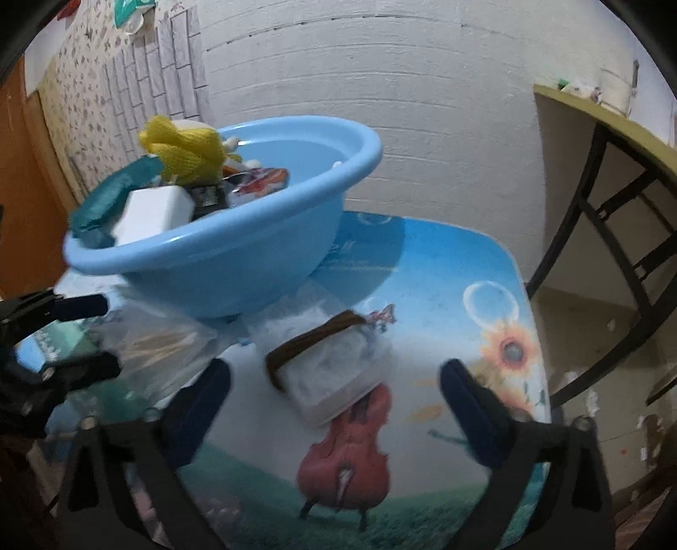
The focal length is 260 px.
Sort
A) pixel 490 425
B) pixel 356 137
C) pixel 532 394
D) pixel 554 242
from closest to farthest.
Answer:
1. pixel 490 425
2. pixel 532 394
3. pixel 356 137
4. pixel 554 242

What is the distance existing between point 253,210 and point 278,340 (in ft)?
0.242

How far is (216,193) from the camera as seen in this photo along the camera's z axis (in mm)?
188

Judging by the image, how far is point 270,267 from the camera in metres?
0.141

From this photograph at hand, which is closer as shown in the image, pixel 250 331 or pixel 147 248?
pixel 147 248

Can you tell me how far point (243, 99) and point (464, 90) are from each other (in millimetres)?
587

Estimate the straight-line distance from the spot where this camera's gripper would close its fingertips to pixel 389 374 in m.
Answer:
0.036

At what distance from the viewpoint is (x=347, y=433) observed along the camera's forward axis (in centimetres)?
11.9

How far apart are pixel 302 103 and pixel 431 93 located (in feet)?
1.080

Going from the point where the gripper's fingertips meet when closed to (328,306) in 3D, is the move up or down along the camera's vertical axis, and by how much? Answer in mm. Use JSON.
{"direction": "up", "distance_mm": 24}

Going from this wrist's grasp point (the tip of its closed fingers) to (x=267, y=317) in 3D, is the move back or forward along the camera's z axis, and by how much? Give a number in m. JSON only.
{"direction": "forward", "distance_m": 0.019}

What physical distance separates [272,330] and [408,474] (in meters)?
0.107

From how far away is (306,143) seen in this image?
0.767 feet

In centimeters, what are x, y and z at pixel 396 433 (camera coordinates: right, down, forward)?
(3.2, 7.7, 11.7)

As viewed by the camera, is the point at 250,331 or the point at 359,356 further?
the point at 250,331

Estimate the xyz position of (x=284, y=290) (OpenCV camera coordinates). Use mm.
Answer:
(-33, 3, 161)

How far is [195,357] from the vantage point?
0.479ft

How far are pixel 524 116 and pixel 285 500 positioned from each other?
78.0cm

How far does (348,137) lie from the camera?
0.620 ft

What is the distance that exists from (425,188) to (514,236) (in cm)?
33.1

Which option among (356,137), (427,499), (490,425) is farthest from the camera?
(356,137)

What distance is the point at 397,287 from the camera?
18.9cm

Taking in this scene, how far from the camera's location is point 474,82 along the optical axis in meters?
0.398

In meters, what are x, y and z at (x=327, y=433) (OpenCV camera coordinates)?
(-0.004, 0.077, 0.120)

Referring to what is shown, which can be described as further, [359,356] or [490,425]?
[359,356]

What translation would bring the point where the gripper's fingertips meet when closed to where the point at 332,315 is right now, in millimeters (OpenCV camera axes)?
(-3, -20, 13)

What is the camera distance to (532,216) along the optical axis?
1.944ft
